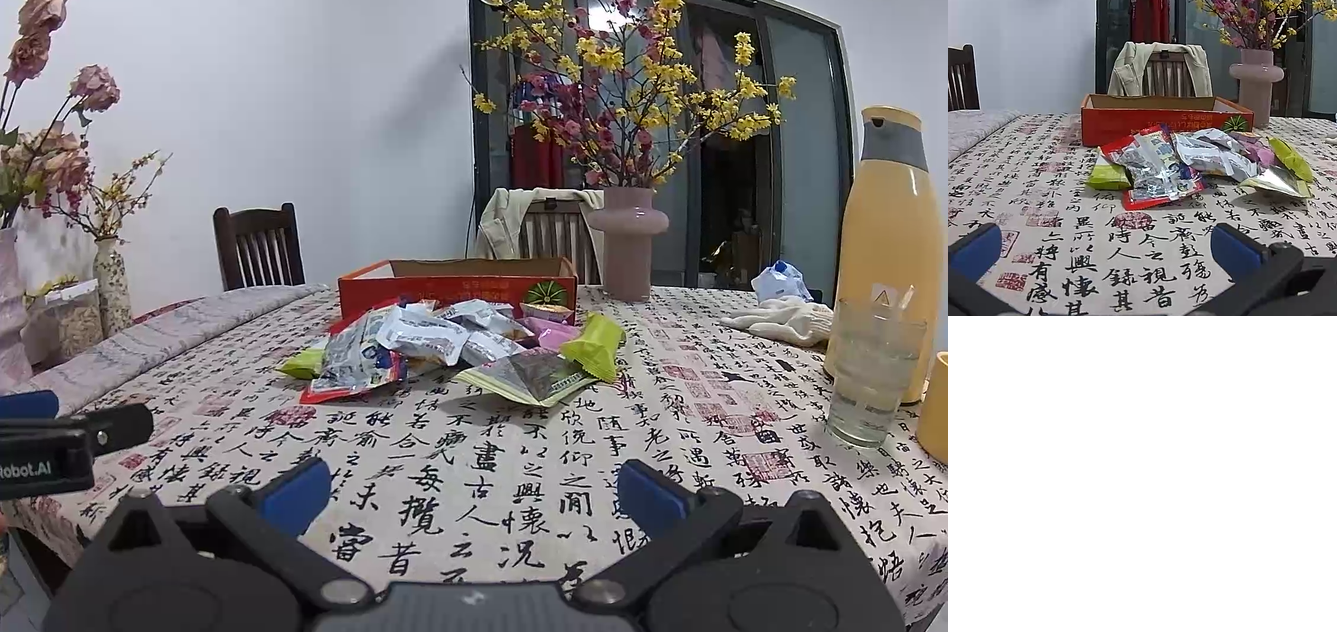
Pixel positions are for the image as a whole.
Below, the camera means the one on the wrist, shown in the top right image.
The small green packet at [1108, 179] lies at a distance from the table at [1069, 275] of about 0.159 m.
The table at [1069, 275] has a depth from the camera of 0.231 m.
The small green packet at [1108, 179] lies at roughly 0.376 m from the camera.
Between the point at [1073, 216] and the point at [1255, 68], the one more in the foreground is the point at [1073, 216].
Measured from the camera, the point at [1015, 84] is 1.901 m away.
